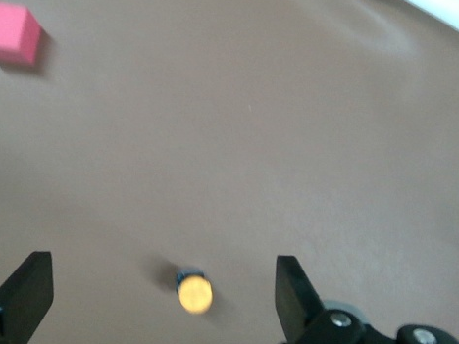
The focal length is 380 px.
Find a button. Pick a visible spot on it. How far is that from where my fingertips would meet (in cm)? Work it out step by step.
Where the fingertips would meet: at (164, 276), depth ≈ 16.4 cm
Button: at (194, 293), depth ≈ 43.6 cm
Forward = object depth − fingertip depth = 43.6 − 16.4 = 27.2 cm
Right of the fingertips ≈ 1.8 cm
Down from the fingertips ≈ 12.3 cm
Total distance = √(forward² + right² + down²) = √(27.2² + 1.8² + 12.3²) = 29.9 cm
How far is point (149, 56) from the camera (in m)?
0.553
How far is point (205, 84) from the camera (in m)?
0.552
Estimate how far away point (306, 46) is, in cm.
57.1
